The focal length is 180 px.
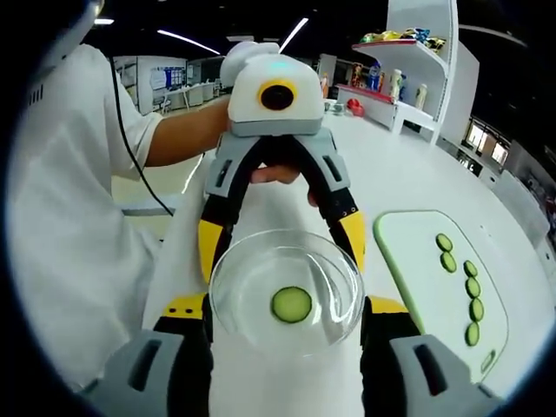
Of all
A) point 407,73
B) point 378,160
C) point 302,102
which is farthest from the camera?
point 407,73

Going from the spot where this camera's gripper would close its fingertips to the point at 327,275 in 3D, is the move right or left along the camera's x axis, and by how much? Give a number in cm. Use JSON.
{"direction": "right", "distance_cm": 2.2}

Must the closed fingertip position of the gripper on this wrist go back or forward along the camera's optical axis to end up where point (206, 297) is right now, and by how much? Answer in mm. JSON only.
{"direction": "back", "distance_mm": 32}

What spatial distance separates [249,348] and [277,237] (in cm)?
9.8

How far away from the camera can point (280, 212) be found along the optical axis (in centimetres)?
22.5

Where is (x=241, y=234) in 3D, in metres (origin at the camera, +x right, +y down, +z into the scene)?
(-0.052, 0.027, 0.193)

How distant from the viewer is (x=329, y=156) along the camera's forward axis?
15.1cm

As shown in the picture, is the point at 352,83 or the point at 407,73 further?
the point at 352,83

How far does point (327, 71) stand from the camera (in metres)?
5.376

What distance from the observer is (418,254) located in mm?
179

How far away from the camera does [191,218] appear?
201mm

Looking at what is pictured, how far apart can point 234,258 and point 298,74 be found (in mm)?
146

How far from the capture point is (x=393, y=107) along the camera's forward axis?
2.187 ft

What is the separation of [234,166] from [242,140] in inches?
1.02

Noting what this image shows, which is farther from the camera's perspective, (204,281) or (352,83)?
(352,83)

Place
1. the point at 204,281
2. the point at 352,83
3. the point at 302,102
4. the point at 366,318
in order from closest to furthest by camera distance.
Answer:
the point at 366,318
the point at 302,102
the point at 204,281
the point at 352,83

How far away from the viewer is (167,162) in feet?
0.832

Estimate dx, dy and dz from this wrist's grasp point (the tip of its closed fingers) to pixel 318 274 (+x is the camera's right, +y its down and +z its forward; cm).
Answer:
(1.5, 0.3, 2.7)

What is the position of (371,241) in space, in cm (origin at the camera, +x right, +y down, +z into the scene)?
(9.7, 3.9, 20.0)

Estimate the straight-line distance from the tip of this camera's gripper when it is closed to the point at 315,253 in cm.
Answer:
3.7

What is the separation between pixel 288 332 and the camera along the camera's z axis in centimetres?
11.9

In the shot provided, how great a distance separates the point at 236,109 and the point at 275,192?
148 mm

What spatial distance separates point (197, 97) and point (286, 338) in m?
6.733

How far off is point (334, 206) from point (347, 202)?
0.011 m

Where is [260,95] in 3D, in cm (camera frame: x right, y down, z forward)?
(-2.0, -7.8, 10.7)

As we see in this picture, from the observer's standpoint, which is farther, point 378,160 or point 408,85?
point 408,85

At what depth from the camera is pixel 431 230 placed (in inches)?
8.44
